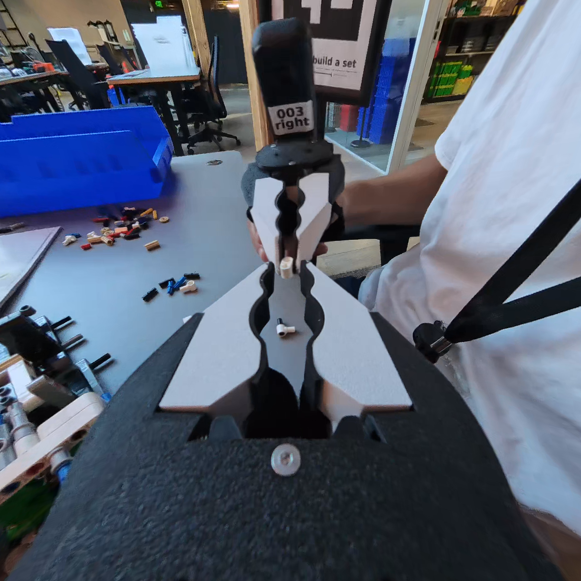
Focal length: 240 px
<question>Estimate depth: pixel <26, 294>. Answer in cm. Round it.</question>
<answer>Around 26 centimetres.</answer>
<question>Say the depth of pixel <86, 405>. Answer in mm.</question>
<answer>The depth is 115 millimetres.</answer>
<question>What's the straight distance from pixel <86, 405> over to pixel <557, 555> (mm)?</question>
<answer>Best guess: 326 millimetres.</answer>
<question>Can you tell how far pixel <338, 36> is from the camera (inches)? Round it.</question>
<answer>Roughly 17 inches from the viewpoint.</answer>
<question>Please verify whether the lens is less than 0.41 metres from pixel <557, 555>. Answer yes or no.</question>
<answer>Yes</answer>
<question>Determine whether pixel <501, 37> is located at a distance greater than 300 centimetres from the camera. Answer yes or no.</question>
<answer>Yes</answer>
